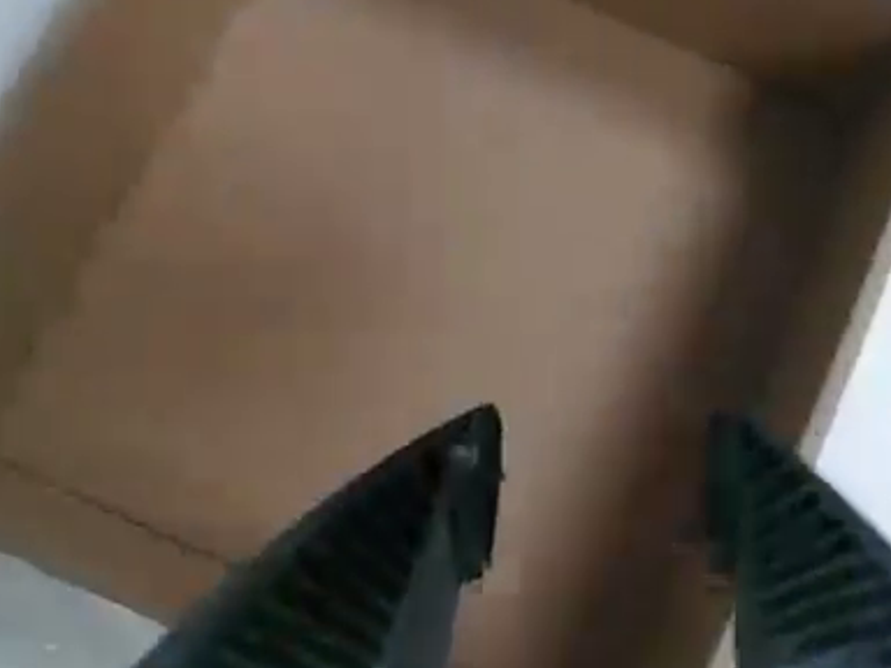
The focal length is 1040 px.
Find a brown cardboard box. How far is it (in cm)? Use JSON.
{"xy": [425, 119], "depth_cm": 24.7}
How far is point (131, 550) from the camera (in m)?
0.20
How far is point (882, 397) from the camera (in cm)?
23.9
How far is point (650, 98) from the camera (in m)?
0.25
